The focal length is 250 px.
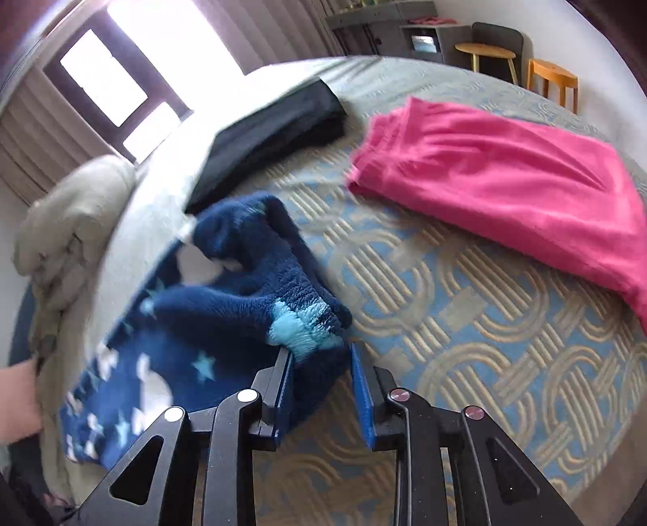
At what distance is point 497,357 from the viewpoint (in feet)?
0.395

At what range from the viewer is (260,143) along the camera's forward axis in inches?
11.94

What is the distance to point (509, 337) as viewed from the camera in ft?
0.399

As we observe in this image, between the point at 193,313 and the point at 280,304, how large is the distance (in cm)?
6.7

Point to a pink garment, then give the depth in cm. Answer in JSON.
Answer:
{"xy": [506, 178], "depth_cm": 14.3}

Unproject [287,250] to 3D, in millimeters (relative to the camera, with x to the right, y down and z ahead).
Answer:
(-24, -21, 158)

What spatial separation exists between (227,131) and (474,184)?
0.467 meters

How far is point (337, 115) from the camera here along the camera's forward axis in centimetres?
27.9

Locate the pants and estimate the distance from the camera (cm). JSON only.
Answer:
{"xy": [243, 291], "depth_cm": 15.7}

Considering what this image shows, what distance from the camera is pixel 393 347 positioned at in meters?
0.152

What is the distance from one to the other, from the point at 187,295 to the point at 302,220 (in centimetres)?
13.0

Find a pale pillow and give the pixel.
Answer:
(73,219)

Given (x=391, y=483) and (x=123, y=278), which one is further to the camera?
(x=123, y=278)

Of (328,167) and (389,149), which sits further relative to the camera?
(328,167)

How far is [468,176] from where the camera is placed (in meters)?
0.164

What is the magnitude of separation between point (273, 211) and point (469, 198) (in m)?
0.138

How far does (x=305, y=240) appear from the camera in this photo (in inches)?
8.86

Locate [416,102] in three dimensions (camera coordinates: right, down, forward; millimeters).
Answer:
(104, -205, 214)

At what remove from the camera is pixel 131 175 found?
0.845 m

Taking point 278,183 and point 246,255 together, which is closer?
point 246,255

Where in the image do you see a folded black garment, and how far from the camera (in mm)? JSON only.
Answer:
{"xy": [275, 134], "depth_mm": 298}
